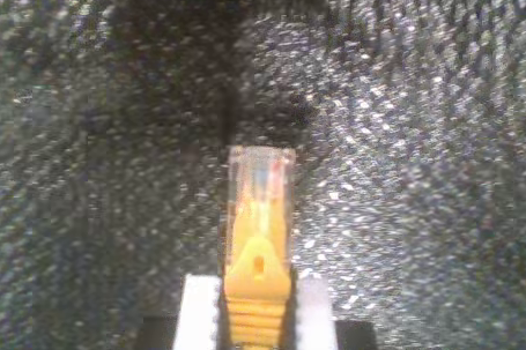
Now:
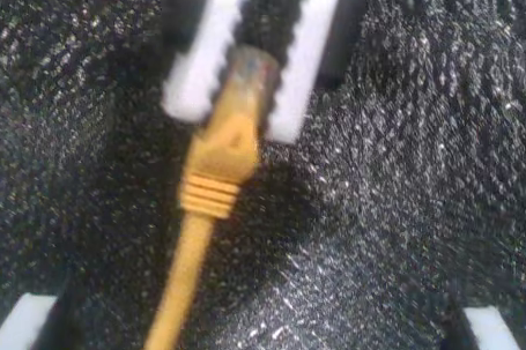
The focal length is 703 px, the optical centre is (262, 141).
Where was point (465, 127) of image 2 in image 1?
out of view
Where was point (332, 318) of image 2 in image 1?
[407, 281]
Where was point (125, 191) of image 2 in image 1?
[167, 156]
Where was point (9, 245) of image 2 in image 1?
[47, 223]
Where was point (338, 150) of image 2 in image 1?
[404, 94]
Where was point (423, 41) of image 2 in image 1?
out of view
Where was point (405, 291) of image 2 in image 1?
[488, 247]
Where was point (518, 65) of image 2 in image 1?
out of view
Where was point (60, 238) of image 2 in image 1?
[101, 212]
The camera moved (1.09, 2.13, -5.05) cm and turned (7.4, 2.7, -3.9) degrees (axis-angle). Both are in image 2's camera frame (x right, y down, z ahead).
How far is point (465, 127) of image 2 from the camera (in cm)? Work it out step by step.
Same point in image 1: out of view, so can't triangulate
Depth ≈ 41.8 cm
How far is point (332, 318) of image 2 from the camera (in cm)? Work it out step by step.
Same point in image 1: (407, 281)
Lens distortion: small
Corrected for the turn = (407, 281) rotated by (-7.4, -2.7, 3.9) degrees = (364, 386)
Disparity in y = 386 - 318 = 68 px
Pixels from centre = 386 - 141 = 245 px
Depth = (focal length * move down - pixels from centre * move ahead) / disparity = (703 * 2.13 - 245 * (-5.05)) / 68 = (1497.39 - (-1237.25)) / 68 = 2734.64 / 68 = 40.2 cm
